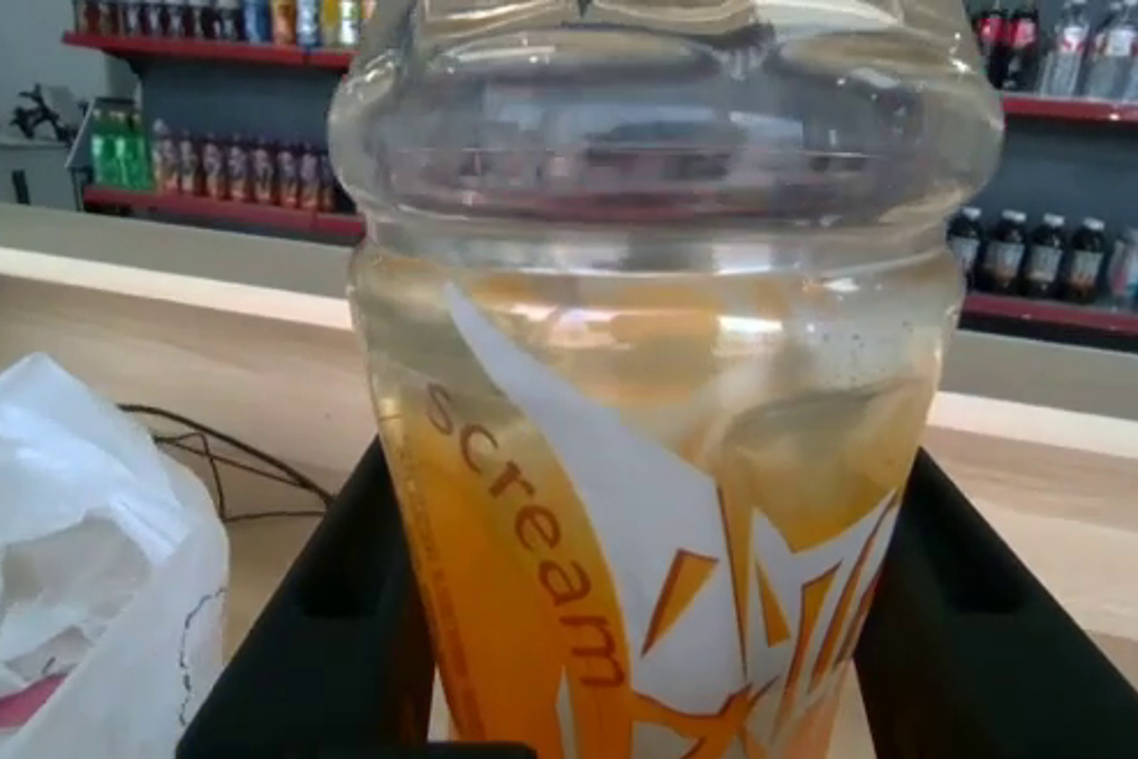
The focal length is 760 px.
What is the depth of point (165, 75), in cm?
219.1
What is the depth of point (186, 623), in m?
0.34
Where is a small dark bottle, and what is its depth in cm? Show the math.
Pixel: (1048, 239)
Edge pixels: (1036, 298), (1053, 216)
Size in pixels = √((1053 − 1036)² + (298 − 216)²) = 84 px
Physical size ≈ 18.2 cm
Depth = focal length × physical size / size in pixels = 760 × 18.2 / 84 = 164.7 cm
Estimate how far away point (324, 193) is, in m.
2.02
